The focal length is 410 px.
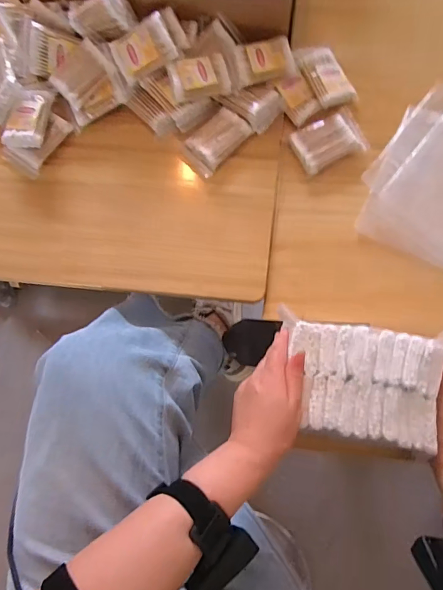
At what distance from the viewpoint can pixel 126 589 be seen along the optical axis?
28.1 cm

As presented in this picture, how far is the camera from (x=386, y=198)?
0.543m

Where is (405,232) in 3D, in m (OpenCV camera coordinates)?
(0.236, -0.078, 0.537)

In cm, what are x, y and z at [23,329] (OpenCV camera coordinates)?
(-54.3, 9.9, 114.7)

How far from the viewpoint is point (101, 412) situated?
0.397 metres

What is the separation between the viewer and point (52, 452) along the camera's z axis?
0.386 meters

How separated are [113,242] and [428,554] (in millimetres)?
524

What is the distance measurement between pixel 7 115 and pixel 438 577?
0.743 metres

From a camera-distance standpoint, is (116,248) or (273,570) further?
(116,248)

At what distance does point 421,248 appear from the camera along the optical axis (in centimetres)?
53.4

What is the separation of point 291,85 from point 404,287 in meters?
0.304

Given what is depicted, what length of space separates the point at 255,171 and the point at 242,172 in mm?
16

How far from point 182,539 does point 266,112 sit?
50.6 centimetres

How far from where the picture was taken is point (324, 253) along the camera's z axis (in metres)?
0.542

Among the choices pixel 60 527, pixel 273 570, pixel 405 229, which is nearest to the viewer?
pixel 60 527

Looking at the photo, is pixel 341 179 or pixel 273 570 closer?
pixel 273 570

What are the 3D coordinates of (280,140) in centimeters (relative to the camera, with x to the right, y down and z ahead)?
(7.8, -20.0, 56.5)

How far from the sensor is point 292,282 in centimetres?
53.5

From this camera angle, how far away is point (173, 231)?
56.4 cm

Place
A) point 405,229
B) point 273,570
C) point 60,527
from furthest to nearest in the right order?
point 405,229 > point 273,570 > point 60,527

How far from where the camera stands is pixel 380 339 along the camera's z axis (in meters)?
0.434

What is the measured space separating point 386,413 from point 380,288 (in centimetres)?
17.8

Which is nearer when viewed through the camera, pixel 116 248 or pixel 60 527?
pixel 60 527
